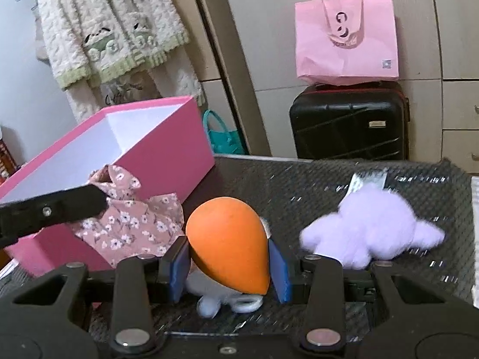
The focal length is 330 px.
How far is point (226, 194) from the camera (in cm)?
41.7
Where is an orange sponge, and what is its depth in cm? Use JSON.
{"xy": [226, 234], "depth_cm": 13.1}
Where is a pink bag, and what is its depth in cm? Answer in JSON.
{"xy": [346, 36], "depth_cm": 83.8}
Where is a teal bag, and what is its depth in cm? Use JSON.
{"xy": [226, 142], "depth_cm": 133.9}
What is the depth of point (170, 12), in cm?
115.1
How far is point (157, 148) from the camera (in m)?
0.38
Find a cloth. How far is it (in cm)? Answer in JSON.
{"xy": [110, 18], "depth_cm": 101.4}
